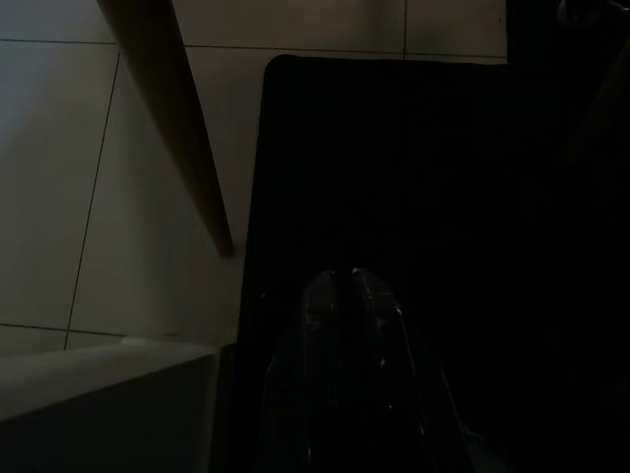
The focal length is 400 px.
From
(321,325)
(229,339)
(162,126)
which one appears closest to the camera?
(321,325)

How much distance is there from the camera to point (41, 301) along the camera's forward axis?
74.7 centimetres

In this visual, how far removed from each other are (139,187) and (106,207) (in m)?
0.073

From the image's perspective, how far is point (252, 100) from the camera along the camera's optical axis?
817 millimetres

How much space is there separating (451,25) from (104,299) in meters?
0.865

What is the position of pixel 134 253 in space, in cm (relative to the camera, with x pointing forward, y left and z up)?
(75.9, 34.7, -4.9)

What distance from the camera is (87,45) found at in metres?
0.862

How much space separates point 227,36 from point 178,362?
66.9cm

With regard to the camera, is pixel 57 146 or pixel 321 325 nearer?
pixel 321 325

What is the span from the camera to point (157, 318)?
727 mm

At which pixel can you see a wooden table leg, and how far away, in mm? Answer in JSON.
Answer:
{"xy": [173, 128], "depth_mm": 363}

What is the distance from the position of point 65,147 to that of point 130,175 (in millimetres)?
154

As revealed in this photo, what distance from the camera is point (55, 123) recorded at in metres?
0.828

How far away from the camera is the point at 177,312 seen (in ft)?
2.386

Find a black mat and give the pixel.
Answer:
(394,149)

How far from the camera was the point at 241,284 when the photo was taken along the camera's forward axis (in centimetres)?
73.2

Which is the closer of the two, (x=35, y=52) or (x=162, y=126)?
(x=162, y=126)

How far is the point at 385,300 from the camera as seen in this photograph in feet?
0.276

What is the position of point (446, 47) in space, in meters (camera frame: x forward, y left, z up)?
(0.818, -0.256, 0.362)
